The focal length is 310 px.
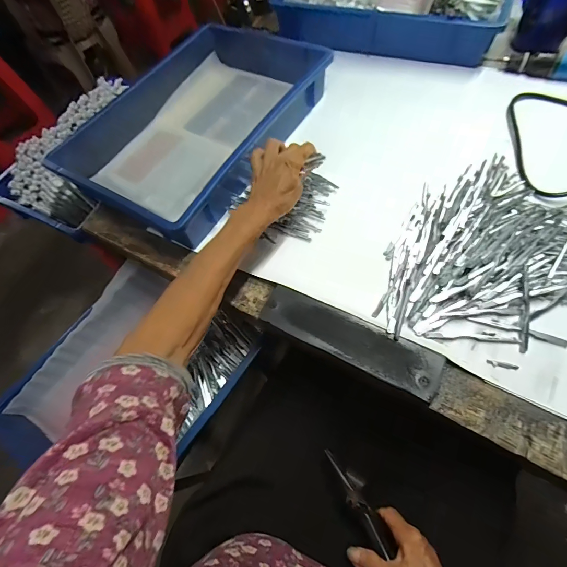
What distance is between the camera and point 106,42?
1559 mm

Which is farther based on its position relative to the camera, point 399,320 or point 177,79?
point 177,79

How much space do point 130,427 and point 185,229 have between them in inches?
10.02

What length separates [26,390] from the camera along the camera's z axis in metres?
0.518

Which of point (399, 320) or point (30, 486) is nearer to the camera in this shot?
point (30, 486)

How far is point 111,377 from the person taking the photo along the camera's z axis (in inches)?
8.76

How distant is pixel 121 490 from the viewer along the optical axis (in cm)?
18.0

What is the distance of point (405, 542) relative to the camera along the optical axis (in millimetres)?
328

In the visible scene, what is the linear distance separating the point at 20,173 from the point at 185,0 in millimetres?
1913

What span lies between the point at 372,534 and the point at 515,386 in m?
0.226

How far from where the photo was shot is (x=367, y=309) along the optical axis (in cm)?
38.8

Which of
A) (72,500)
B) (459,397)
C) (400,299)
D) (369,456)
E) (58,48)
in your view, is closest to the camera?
(72,500)

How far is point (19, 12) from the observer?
124.7 cm

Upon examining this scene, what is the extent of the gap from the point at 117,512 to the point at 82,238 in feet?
1.924

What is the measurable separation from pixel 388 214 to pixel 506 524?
1.420 ft

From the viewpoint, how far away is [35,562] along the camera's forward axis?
0.143m

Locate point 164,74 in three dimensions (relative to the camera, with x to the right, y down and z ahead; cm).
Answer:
(-22.5, -39.3, 59.1)

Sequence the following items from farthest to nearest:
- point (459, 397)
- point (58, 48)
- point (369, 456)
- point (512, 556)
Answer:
point (58, 48), point (512, 556), point (369, 456), point (459, 397)

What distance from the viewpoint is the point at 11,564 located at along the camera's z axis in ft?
0.462

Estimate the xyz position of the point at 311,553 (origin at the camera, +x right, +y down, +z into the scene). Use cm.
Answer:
(3.8, 36.7, 42.7)

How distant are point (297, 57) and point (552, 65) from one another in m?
0.452

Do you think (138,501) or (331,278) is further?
(331,278)

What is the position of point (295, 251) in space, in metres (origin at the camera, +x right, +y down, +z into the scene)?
(0.017, -0.045, 0.441)
